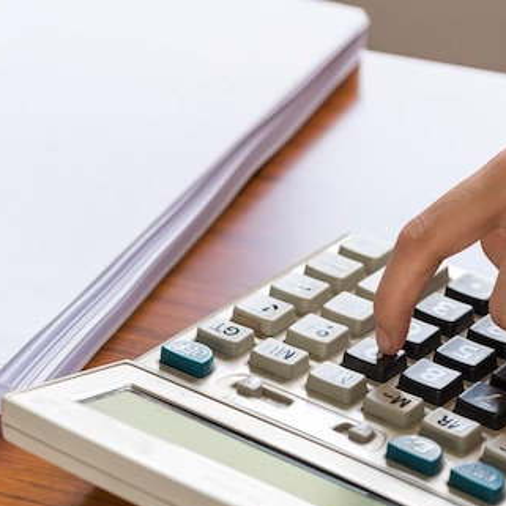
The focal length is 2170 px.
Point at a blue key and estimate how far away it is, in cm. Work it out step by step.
Location: (416, 453)
Endpoints: (388, 443), (440, 462)
Size in the image = sqrt((440 - 388)**2 + (462 - 443)**2) = 55 px
Physical size ~ 1.6 cm
Distance = focal length * physical size / size in the image = 2170 * 1.6 / 55 = 63.1 cm
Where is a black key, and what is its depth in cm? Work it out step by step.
Location: (374, 361)
Endpoints: (344, 355), (405, 368)
Size in the image = sqrt((405 - 344)**2 + (368 - 355)**2) = 62 px
Physical size ~ 2.0 cm
Distance = focal length * physical size / size in the image = 2170 * 2.0 / 62 = 70.0 cm
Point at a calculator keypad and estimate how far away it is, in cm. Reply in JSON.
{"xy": [429, 388], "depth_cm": 67.4}
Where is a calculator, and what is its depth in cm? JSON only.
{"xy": [361, 429], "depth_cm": 66.0}
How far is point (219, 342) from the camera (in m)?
0.698
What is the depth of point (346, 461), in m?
0.648
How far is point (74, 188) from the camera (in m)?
0.819
